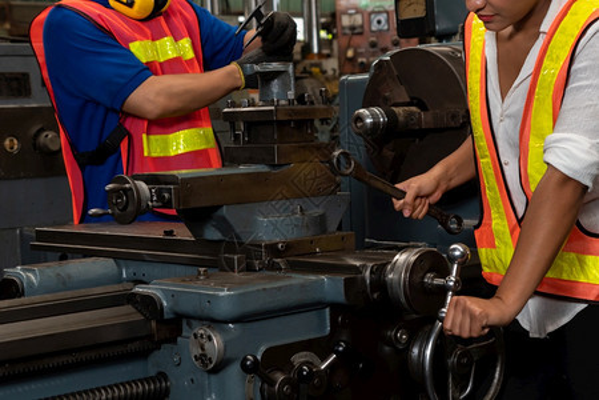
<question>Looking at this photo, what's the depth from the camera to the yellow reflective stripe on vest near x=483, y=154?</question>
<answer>roughly 277 cm</answer>
